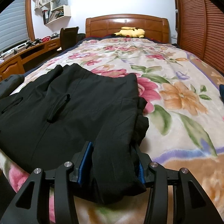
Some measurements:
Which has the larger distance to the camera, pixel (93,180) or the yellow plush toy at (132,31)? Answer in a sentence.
In terms of distance to the camera, between pixel (93,180) and the yellow plush toy at (132,31) the larger belongs to the yellow plush toy at (132,31).

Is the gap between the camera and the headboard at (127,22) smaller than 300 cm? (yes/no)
Yes.

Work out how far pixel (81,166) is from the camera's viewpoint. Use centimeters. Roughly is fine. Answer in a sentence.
Pixel (81,166) appears at a camera distance of 8 cm.

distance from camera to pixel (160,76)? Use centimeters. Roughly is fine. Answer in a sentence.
Pixel (160,76) sits 32 cm from the camera.

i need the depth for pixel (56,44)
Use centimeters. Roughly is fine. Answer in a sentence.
From the lens, pixel (56,44) is about 127 cm away.

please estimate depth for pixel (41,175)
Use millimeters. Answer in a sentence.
Measured from the camera, pixel (41,175) is 58 mm away.

